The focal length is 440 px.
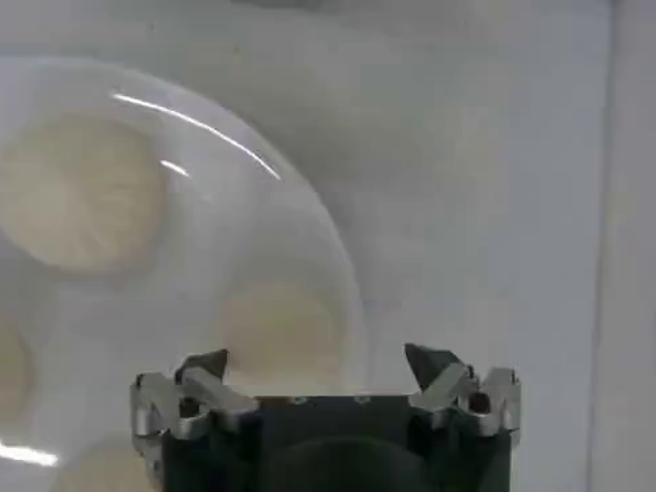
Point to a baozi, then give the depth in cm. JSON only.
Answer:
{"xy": [282, 328], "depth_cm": 26.6}

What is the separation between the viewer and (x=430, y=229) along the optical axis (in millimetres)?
324

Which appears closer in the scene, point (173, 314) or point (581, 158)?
point (173, 314)

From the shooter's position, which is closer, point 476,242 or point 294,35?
point 294,35

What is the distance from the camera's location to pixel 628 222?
0.375 meters

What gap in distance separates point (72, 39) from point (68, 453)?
0.752ft

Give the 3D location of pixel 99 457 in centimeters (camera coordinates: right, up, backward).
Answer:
(-12.4, -11.5, -22.5)

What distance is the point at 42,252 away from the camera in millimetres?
221

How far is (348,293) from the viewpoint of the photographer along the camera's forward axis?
27.6cm

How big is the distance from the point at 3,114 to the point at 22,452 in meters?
0.173

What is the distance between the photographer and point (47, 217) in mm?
222

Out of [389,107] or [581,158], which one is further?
[581,158]

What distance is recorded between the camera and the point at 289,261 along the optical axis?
10.50 inches

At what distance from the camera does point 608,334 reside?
37.4 centimetres

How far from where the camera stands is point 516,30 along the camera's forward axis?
37.3 centimetres

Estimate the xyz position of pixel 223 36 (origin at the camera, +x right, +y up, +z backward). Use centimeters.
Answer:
(-6.7, 13.3, -27.5)

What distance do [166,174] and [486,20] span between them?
0.944 feet

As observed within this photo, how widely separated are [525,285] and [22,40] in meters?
0.377
